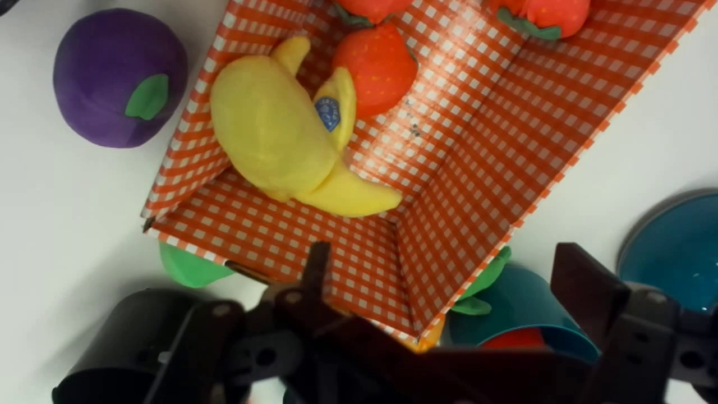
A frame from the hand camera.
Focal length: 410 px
Between the orange-checked box at 488,151 and the banana plush toy at 275,129, how far is it?
Options: 2.1 inches | 9.5 inches | 3.4 inches | 5.7 inches
Answer: 5.7 inches
Depth estimate for the banana plush toy at 275,129, please.
Options: 1.6 inches | 7.2 inches | 0.8 inches | 3.4 inches
Answer: 7.2 inches
Need depth of the orange-checked box at 488,151 from the camera.
Options: 10.4 inches | 6.6 inches | 4.2 inches | 2.7 inches
Answer: 10.4 inches
Could you figure out which of the spot at 466,261 and the spot at 548,205 is farther away?
Options: the spot at 466,261 | the spot at 548,205
Answer: the spot at 548,205
